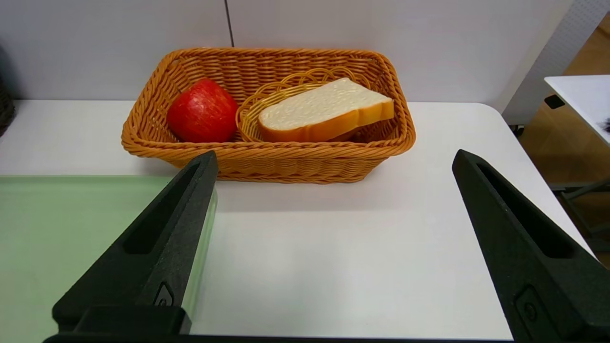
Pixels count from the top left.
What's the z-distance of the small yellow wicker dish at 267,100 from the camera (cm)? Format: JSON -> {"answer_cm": 39.0}
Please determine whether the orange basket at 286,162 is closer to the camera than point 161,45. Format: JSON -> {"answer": true}
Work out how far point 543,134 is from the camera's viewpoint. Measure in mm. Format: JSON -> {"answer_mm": 1635}
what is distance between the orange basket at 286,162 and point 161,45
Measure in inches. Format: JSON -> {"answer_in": 10.1}
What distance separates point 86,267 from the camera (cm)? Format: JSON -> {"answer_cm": 30.1}
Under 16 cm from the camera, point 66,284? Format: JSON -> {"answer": false}
